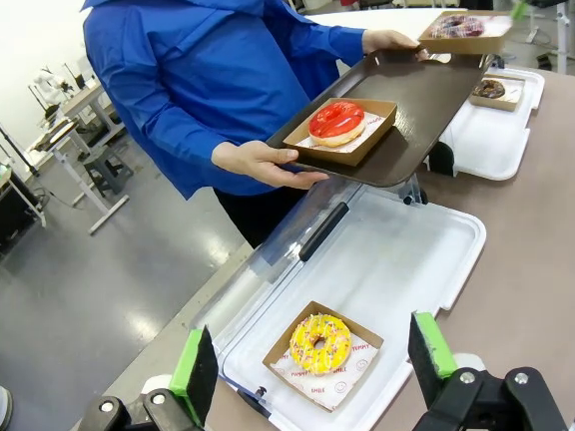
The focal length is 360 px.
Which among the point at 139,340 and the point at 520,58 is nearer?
the point at 139,340

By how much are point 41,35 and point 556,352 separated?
5.96 meters

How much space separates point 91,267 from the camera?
8.438 ft

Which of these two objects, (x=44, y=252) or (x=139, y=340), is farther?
(x=44, y=252)

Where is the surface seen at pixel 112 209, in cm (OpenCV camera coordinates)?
(-154.9, -5.9, 294.3)

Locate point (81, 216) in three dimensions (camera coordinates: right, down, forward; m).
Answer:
(-2.078, 0.012, 3.240)

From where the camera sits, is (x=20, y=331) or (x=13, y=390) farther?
(x=20, y=331)

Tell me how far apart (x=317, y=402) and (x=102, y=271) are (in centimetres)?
250.1

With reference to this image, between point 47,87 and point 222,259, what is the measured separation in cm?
347.3

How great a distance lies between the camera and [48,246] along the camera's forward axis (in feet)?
10.19

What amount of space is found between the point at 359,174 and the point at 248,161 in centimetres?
18.2

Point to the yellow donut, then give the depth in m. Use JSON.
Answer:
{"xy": [319, 344], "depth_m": 0.515}

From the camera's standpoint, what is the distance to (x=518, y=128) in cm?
67.9

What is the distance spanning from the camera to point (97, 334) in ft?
6.76

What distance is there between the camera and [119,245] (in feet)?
8.63

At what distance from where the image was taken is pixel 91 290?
7.807ft

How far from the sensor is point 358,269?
0.61 meters

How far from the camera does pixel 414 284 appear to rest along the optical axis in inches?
21.64
